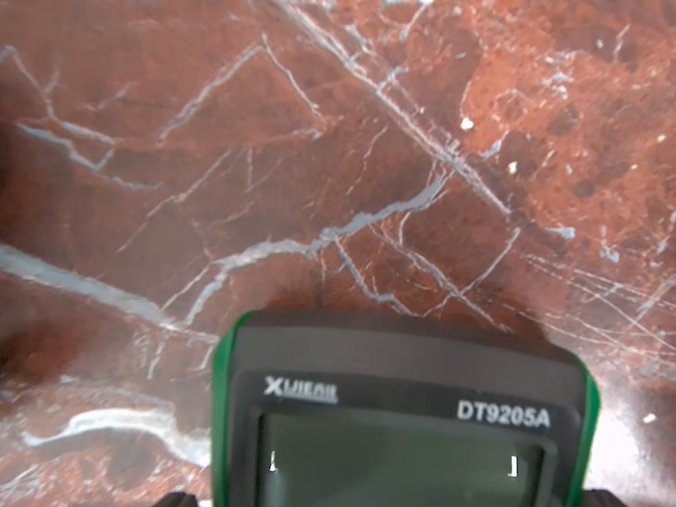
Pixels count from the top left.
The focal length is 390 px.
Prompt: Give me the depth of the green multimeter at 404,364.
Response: 81 mm

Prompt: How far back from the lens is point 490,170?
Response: 98 mm

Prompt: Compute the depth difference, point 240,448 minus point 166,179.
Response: -24 mm

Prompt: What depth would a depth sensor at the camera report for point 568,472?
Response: 77 mm

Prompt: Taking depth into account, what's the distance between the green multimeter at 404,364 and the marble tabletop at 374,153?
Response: 51 mm

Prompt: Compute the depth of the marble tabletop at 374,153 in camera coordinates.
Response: 102 mm

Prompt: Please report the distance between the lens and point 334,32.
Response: 101 mm

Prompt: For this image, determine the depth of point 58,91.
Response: 112 mm

